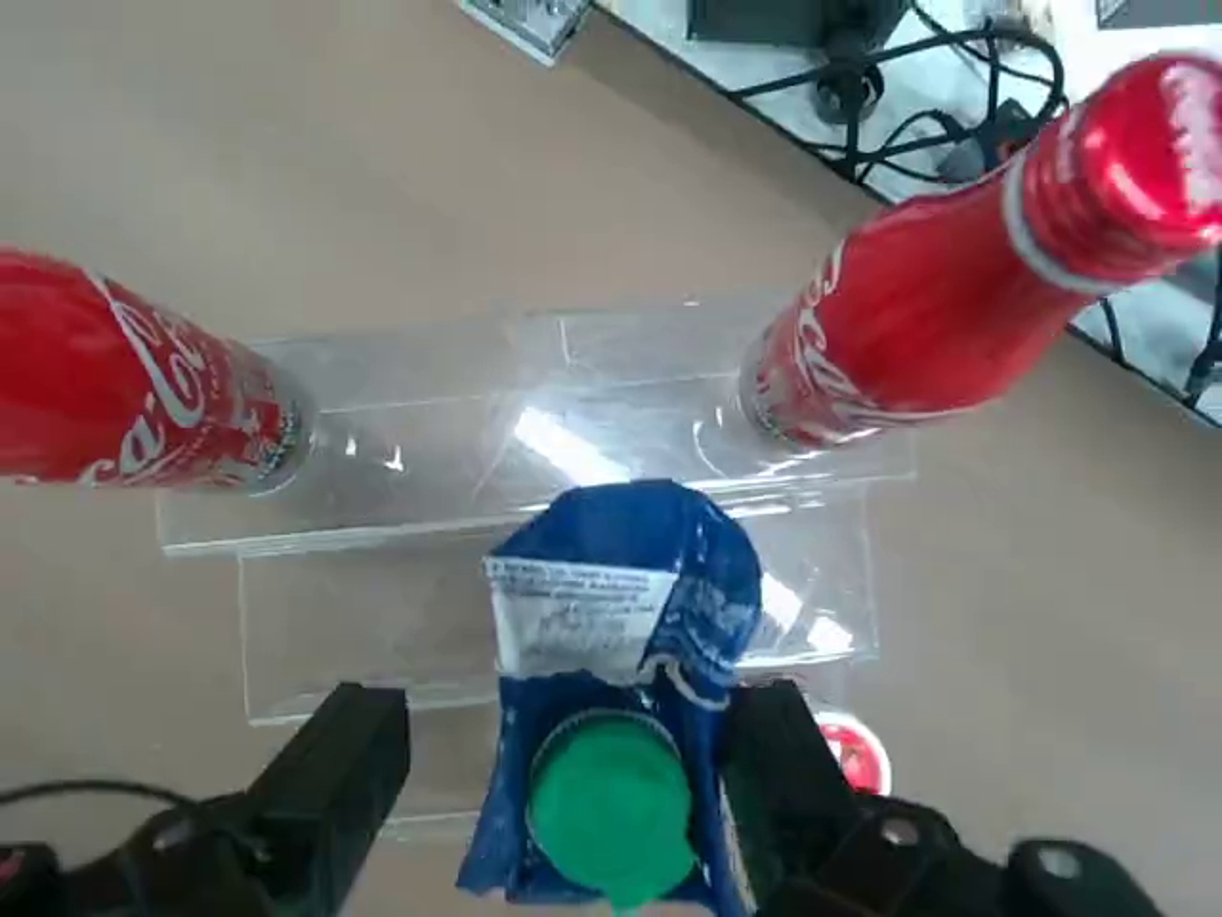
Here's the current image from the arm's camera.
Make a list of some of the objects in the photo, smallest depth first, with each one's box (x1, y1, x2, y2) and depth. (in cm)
1. red and white cap: [1002, 53, 1222, 296]; 10.0 cm
2. blue pouch: [456, 481, 762, 917]; 14.0 cm
3. red Coca-Cola bottle: [739, 53, 1222, 449]; 14.6 cm
4. red Coca-Cola bottle: [0, 248, 309, 491]; 15.5 cm
5. clear plastic shelf: [158, 298, 915, 556]; 27.4 cm
6. red and white cap: [813, 709, 892, 795]; 31.1 cm
7. clear plastic shelf: [241, 489, 876, 724]; 41.6 cm

